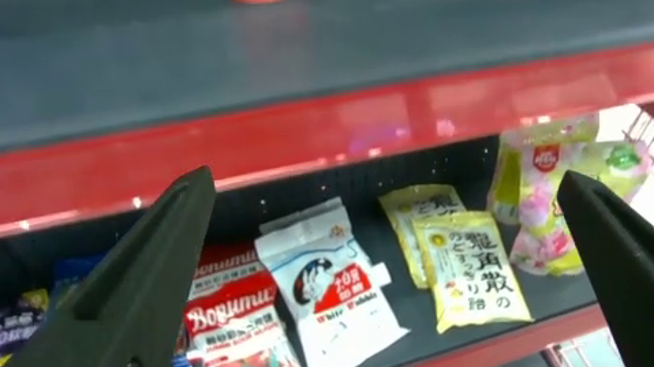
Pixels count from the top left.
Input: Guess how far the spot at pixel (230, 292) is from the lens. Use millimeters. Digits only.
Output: 605
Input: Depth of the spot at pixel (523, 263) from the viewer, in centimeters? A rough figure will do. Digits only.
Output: 65
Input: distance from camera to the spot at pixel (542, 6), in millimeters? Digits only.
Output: 343
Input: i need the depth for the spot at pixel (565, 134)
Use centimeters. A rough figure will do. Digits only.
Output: 62
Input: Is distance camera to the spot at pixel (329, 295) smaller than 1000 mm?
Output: Yes
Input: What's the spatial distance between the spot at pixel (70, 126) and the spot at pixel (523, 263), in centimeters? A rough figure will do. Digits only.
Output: 61
